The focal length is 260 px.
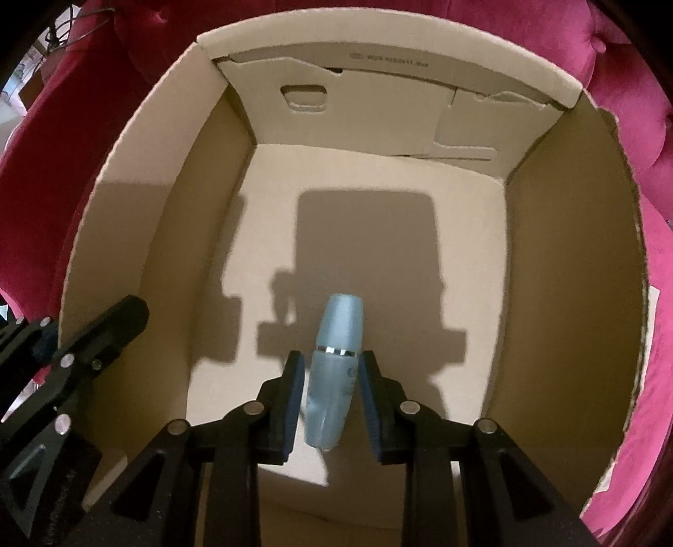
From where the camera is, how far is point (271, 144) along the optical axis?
18.4cm

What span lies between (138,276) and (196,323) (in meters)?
0.074

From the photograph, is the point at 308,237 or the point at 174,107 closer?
the point at 174,107

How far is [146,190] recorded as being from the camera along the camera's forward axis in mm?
91

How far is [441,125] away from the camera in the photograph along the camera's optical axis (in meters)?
0.127

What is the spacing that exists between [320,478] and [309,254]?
0.154 meters

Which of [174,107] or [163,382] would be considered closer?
[174,107]

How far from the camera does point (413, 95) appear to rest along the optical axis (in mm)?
111

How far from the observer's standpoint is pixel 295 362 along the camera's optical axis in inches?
4.35

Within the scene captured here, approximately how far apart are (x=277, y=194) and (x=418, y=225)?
102mm

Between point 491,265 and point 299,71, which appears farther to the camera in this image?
point 491,265

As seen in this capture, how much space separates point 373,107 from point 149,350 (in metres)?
0.194

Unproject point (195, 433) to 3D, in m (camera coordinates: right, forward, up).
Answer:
(-0.046, 0.068, -0.047)

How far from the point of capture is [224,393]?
15.9 cm

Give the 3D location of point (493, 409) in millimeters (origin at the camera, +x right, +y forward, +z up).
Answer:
(104, 132, -77)

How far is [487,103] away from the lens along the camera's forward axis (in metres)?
0.095

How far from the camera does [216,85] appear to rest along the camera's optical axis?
0.107m

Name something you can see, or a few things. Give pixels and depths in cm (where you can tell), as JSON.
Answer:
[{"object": "open cardboard box", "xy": [378, 46]}, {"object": "pale blue bottle", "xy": [336, 336], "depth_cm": 13.2}]
